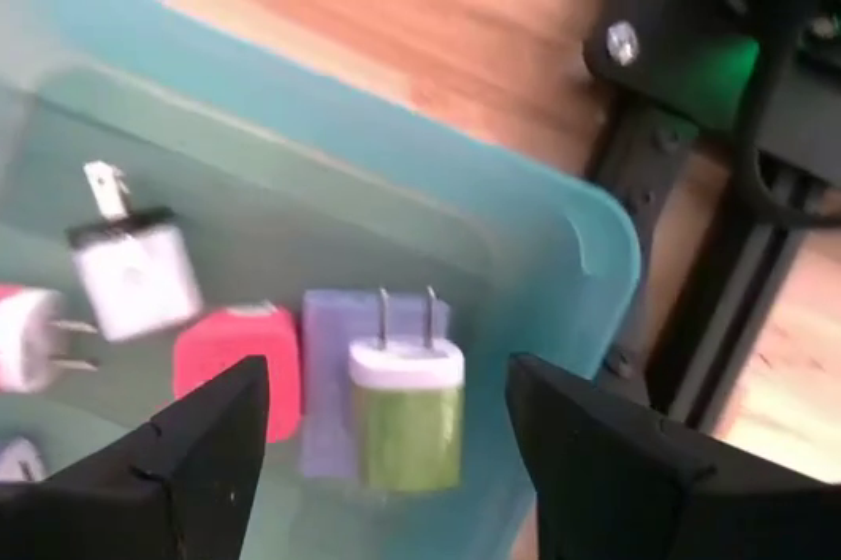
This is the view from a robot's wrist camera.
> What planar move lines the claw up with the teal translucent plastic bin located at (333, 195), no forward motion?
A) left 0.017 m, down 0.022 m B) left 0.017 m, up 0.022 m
B) left 0.017 m, up 0.022 m
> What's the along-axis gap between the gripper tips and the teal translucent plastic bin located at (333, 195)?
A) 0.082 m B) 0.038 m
A) 0.082 m
